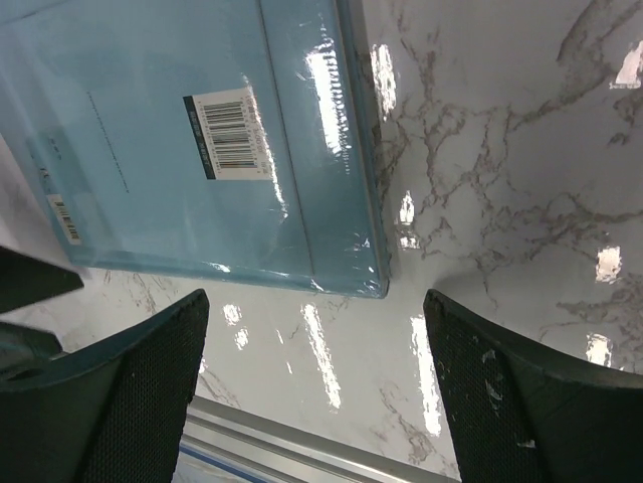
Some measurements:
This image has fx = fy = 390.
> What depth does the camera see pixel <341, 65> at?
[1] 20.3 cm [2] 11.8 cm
[2]
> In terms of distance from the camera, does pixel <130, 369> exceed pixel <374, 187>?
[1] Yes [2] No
[2]
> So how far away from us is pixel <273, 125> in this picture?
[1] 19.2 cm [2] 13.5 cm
[2]
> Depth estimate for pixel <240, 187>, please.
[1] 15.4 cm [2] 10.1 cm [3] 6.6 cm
[1]
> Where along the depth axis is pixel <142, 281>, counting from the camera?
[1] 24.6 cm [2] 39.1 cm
[1]
